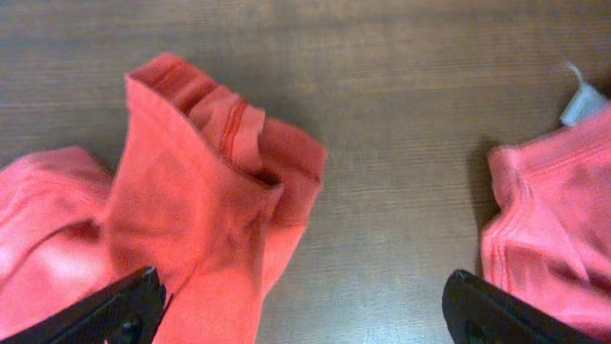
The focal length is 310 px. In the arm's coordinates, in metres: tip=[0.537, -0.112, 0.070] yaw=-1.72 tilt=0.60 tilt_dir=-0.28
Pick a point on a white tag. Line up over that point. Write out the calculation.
White tag: pixel (582, 100)
Spot straight below the gripper: (290, 258)
Offset right in the image ~ 0.181 m
Offset up in the image ~ 0.096 m
Image right, in the arm's axes = (cos(yaw), sin(yaw)) = (cos(-1.72), sin(-1.72)) = (-0.149, -0.989)
Image up, in the arm's axes = (-sin(yaw), cos(yaw)) = (0.989, -0.149)
Move = offset right * image right + offset up * image up = 0.181 * (-0.149, -0.989) + 0.096 * (0.989, -0.149) = (0.068, -0.193) m
Target = tip + move = (0.537, -0.112) + (0.068, -0.193) = (0.605, -0.305) m
Distance to move = sqrt(0.068**2 + (-0.193)**2) = 0.205 m
Lined up before moving (within 0.02 m)? 0.205 >= 0.02, so no
